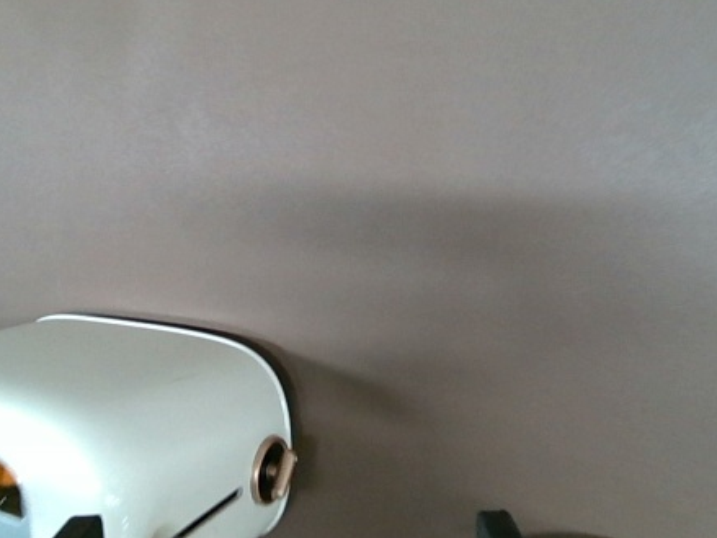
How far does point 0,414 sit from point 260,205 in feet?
0.617

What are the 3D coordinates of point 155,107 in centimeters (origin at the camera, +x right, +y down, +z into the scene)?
(-13.5, -10.7, 41.7)

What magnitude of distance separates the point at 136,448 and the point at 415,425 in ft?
0.538

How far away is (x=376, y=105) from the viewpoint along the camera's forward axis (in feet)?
1.185

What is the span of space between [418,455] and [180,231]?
0.695ft

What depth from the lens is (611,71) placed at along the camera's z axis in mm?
316

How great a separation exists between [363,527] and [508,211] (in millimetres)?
215

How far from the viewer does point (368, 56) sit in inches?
14.17

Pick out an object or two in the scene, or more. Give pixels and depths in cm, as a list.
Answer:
- gold-ringed dial (276, 471): 36.2 cm
- toaster (85, 422): 27.4 cm

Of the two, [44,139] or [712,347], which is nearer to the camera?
[712,347]

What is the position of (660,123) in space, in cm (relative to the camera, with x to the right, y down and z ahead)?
(14.6, -7.0, 31.0)

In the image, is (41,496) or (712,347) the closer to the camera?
(41,496)

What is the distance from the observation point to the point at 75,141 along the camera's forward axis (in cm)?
44.5

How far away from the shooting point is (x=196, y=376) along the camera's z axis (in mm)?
341

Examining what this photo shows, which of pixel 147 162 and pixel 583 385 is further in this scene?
pixel 147 162

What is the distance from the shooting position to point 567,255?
13.05 inches

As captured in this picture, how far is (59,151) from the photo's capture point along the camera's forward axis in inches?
17.77

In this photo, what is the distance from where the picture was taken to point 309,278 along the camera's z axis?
1.271 feet
